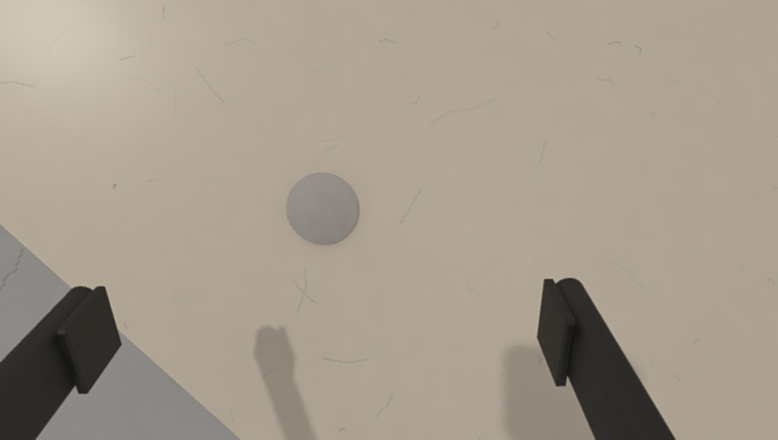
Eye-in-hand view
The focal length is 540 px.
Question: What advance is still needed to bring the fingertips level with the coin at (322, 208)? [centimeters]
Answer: Looks like 8 cm.

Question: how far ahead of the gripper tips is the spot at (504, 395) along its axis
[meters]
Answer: About 0.06 m.

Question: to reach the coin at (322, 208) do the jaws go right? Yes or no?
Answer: no

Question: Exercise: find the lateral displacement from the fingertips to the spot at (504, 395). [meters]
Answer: 0.06 m to the right to line up with the spot at (504, 395).

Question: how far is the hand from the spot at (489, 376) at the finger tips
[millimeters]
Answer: The gap is 113 mm.

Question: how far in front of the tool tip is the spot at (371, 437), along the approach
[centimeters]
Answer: Looks like 5 cm.

